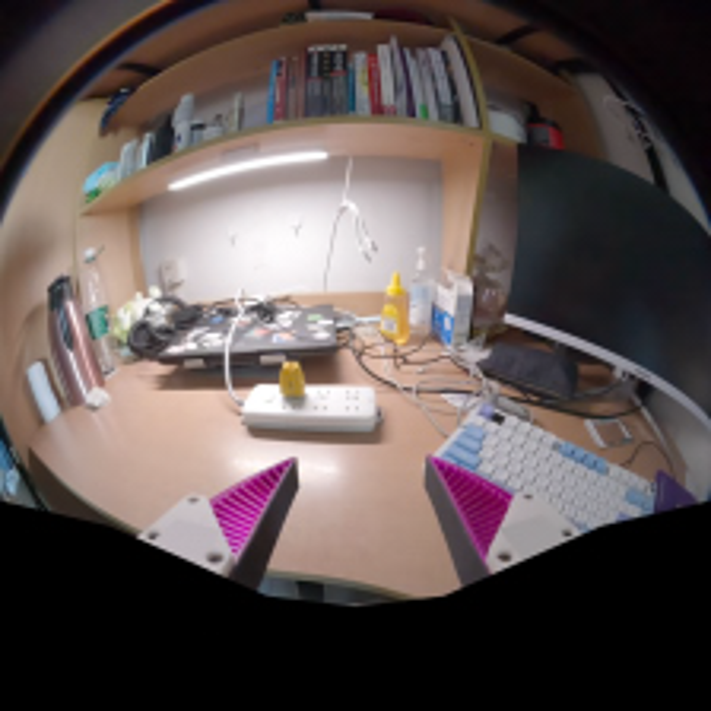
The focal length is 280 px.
Tell me which of the yellow plug at pixel (293, 379) and the keyboard at pixel (541, 465) sits nearer to the lens.
Answer: The keyboard, I think.
wondering how long the white power strip at pixel (312, 407) is
Answer: It's about 0.176 m long.
Work out how far the white power strip at pixel (312, 407) is from the camera's viewpoint.
Answer: 0.352 m from the camera.
